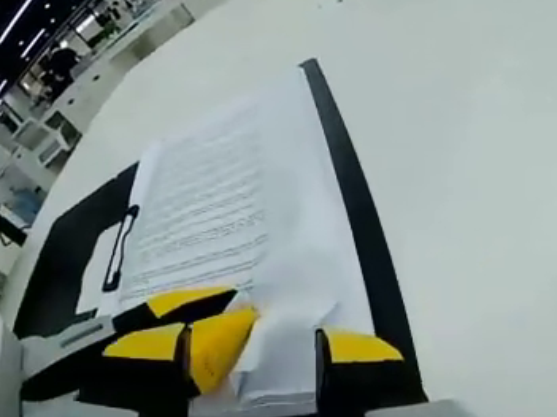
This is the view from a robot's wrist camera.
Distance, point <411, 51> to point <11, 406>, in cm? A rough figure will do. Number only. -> 35
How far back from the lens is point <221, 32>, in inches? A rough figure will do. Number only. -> 24
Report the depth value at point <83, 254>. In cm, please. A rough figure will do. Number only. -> 34
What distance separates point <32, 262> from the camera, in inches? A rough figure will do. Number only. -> 17
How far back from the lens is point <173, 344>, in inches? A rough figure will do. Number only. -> 3
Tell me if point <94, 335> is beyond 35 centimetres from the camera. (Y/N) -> N
